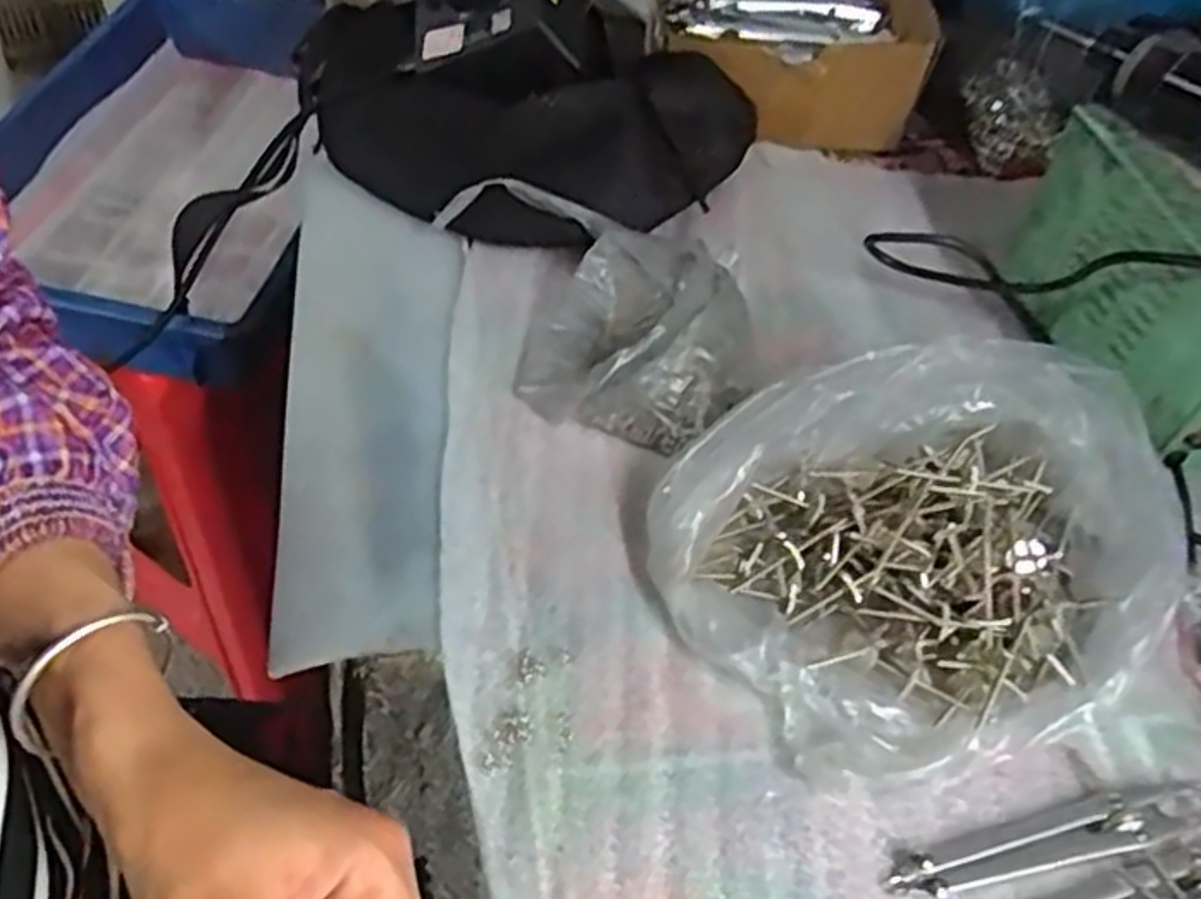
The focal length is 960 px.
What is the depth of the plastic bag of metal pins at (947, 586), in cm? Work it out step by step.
Opposite edges: (645, 558), (1184, 558)
Actual size ≈ 22.4 cm
Apparent size = 1184 − 645 = 539 px
Distance = focal length × actual size ÷ apparent size = 960 × 22.4 ÷ 539 = 39.9 cm
